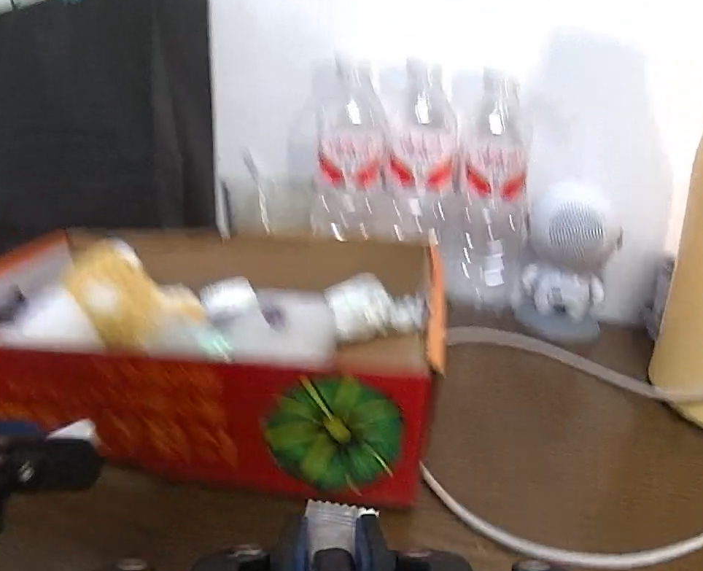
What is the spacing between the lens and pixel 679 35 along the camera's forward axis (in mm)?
417

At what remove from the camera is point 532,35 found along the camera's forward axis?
452 mm

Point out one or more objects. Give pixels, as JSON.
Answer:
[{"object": "clear sachet", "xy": [332, 541]}]

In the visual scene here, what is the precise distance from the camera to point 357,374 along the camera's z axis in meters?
0.208

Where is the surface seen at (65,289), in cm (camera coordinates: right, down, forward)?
(-17.4, -0.4, 30.1)

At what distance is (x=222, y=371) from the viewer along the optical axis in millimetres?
216

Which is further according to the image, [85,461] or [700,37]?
[700,37]

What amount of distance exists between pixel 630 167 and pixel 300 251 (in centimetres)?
32.4

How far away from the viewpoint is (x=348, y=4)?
47.6cm

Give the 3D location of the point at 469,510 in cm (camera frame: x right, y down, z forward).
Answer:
(5.7, 10.4, 23.5)

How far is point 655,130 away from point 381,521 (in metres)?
0.447

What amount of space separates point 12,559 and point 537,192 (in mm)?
463

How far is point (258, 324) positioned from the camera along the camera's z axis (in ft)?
1.051

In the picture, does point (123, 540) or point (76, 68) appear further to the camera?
point (76, 68)

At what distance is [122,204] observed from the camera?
45.5cm

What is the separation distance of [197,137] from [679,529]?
1.641 feet

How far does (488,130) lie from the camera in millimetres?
454

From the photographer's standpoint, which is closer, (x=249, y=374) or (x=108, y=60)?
(x=249, y=374)
